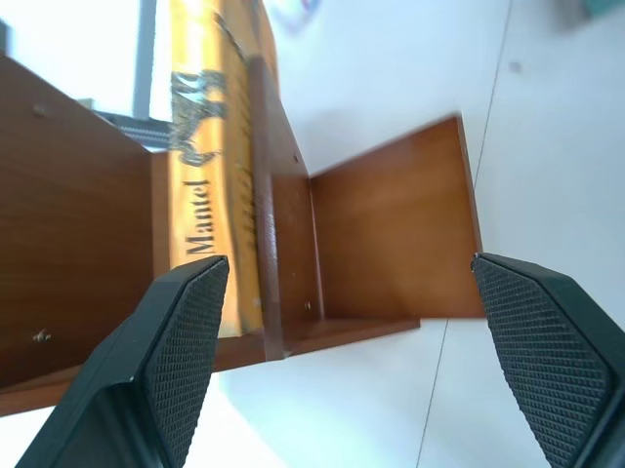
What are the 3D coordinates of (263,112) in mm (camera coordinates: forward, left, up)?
(199, 26, 66)

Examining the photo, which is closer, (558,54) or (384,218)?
(558,54)

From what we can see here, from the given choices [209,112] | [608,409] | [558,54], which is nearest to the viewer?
[608,409]

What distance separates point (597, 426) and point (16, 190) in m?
0.245

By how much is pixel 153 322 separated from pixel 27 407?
0.129 metres

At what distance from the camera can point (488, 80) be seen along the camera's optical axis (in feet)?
0.956

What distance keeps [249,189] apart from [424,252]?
7.30 inches

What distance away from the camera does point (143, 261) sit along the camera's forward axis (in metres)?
0.307

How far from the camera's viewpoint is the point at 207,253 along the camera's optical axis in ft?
0.515

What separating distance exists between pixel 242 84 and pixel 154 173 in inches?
6.93

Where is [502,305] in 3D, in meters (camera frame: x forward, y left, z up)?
(0.092, -0.046, -0.016)

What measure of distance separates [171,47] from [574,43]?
0.826 feet

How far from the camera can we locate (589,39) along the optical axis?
242mm

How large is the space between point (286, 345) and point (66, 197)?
16.1cm

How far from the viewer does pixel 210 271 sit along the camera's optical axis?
3.68 inches

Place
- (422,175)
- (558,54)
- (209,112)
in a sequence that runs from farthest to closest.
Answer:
(422,175) → (558,54) → (209,112)

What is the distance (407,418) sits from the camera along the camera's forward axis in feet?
1.133

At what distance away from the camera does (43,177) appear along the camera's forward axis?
0.213m

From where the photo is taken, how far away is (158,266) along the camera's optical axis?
1.055 ft

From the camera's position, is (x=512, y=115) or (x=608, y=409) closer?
(x=608, y=409)

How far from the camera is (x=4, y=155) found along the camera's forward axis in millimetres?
189

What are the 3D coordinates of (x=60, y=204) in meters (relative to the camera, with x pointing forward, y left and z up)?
(0.223, 0.148, 0.020)
